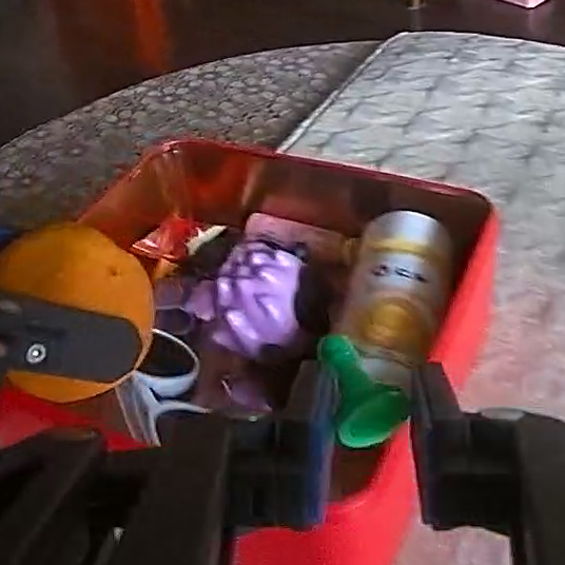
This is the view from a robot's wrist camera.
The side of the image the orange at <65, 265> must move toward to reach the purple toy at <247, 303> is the right.
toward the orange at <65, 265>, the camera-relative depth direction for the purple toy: closer
